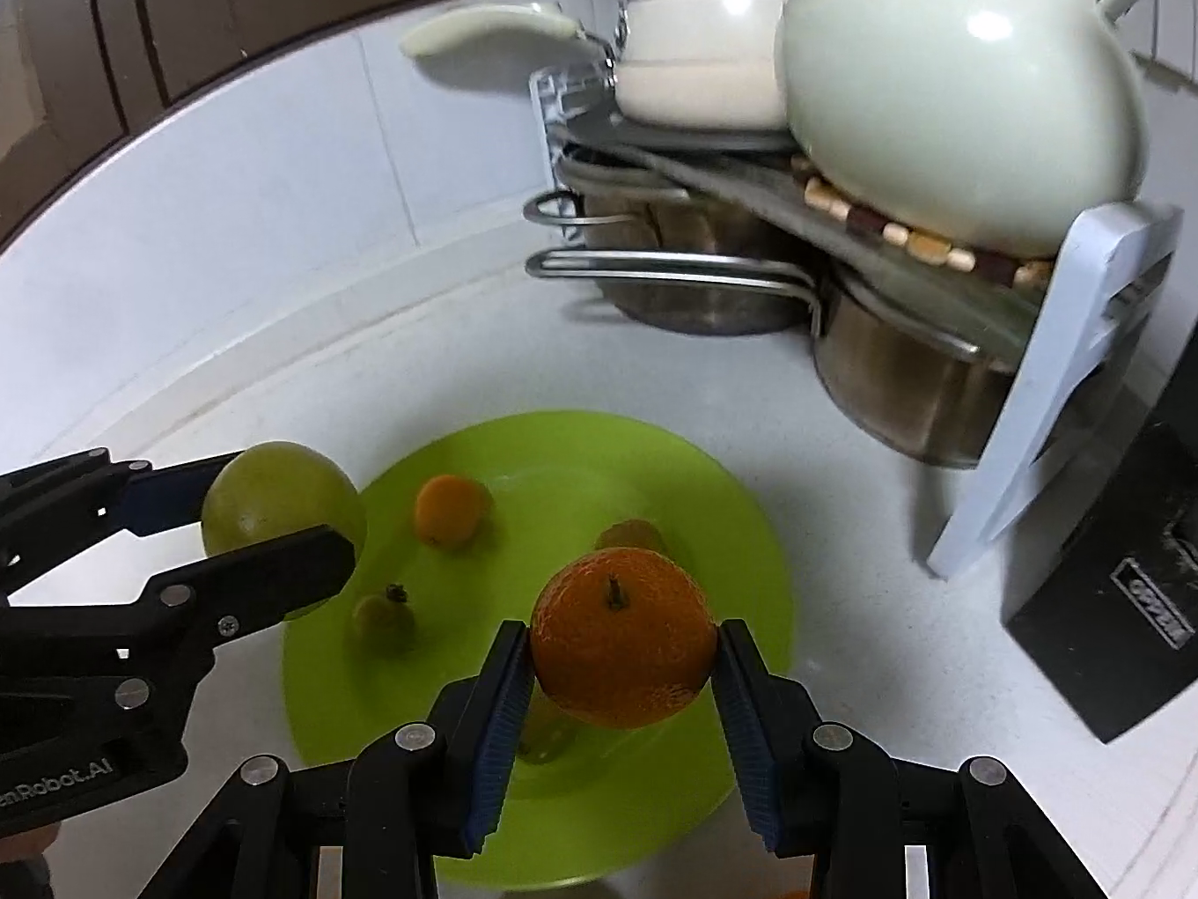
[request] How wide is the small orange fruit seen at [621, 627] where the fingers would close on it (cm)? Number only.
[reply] 3.8
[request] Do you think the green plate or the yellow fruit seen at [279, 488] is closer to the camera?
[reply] yellow fruit
